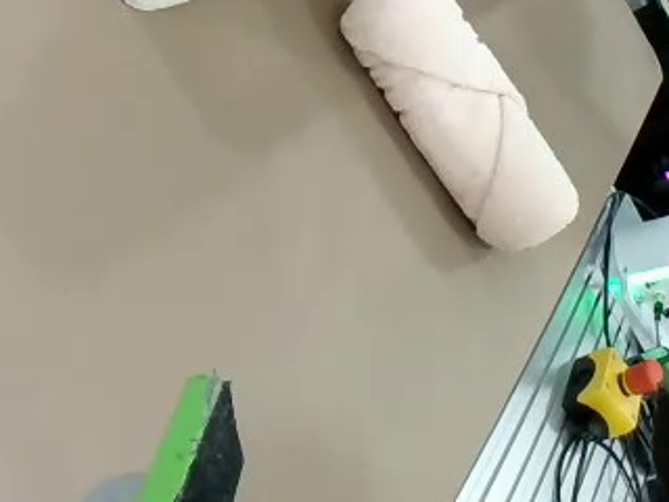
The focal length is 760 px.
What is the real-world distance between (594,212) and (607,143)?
0.122 m

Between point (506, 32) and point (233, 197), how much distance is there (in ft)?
1.345

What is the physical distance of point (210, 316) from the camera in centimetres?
35.5

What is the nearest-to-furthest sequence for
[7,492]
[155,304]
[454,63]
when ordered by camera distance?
[7,492]
[155,304]
[454,63]

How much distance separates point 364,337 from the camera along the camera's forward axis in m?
0.421

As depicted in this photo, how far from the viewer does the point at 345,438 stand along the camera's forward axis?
0.387m

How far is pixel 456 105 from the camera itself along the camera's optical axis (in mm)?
474

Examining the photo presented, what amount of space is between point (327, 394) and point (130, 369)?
0.114 meters

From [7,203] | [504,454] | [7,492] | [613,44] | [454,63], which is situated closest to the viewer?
[7,492]

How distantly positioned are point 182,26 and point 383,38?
132mm

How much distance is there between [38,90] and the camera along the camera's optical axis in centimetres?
32.3

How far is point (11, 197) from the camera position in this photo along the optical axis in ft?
0.983

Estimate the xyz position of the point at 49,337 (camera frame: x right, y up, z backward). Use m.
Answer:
(-0.117, -0.037, -0.294)

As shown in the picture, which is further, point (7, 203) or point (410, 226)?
point (410, 226)

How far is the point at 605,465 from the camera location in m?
0.834

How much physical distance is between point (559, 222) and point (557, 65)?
1.044 ft

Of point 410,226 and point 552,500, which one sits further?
point 552,500

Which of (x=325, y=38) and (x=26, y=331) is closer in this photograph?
(x=26, y=331)

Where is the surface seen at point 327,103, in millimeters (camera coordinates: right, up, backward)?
(-5, 90, -462)

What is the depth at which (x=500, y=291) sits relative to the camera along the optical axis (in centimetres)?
53.3

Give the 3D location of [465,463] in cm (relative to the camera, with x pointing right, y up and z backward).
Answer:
(7.7, -13.0, -44.5)

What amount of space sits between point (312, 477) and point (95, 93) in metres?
0.212

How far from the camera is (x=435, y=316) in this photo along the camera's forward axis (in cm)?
47.0
